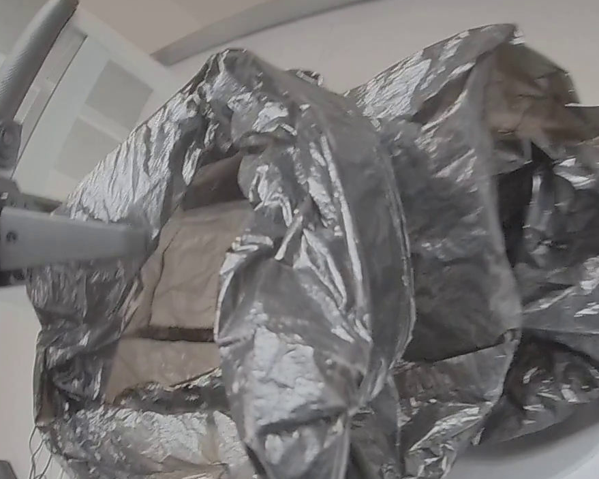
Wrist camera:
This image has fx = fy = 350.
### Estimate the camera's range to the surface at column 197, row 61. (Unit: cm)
106.9 cm

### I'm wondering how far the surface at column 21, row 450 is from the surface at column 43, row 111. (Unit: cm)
130.7 cm

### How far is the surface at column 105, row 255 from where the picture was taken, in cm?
14.2 cm

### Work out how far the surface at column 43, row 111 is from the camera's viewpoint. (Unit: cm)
33.6 cm

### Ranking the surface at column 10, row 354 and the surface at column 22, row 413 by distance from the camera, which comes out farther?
the surface at column 10, row 354

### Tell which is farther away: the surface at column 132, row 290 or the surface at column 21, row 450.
the surface at column 21, row 450

